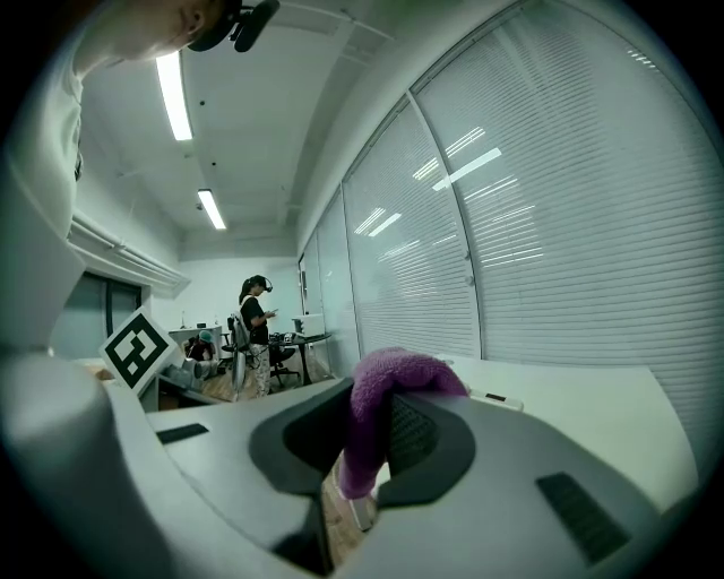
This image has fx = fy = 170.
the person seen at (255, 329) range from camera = 1.579 meters
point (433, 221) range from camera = 0.763 meters
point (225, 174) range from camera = 2.090 meters
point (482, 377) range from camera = 0.460 meters
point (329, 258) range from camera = 2.110 meters
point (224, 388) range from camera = 1.952 meters
